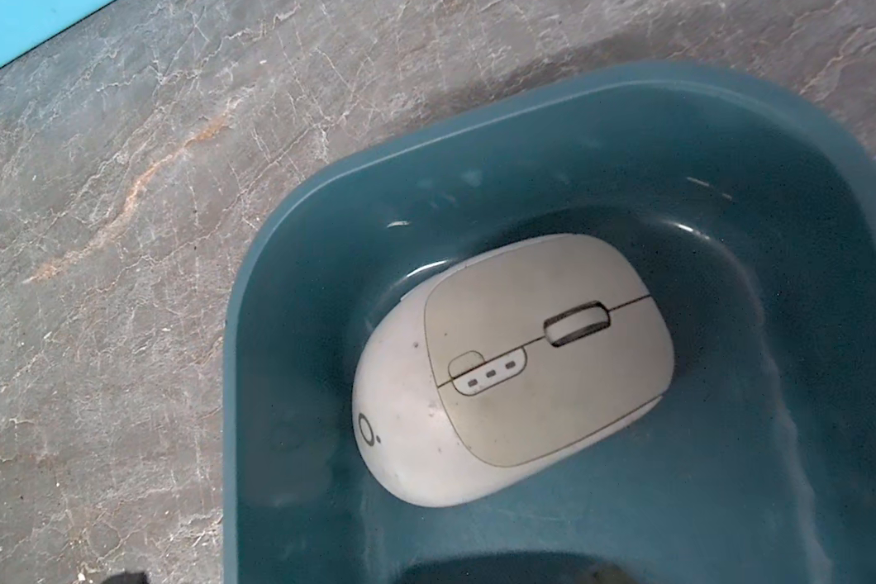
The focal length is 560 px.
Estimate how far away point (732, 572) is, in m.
0.154
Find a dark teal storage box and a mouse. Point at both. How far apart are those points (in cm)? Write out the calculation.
Dark teal storage box: at (797, 504), depth ≈ 14.9 cm
Mouse: at (516, 359), depth ≈ 15.7 cm
Offset in the image plane ≈ 8.2 cm
Depth offset = 15.7 − 14.9 = 0.8 cm
Total distance = √(offset in the image plane² + depth offset²) = √(8.2² + 0.8²) = 8.2 cm
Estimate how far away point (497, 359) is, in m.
0.158
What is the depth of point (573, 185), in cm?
17.3
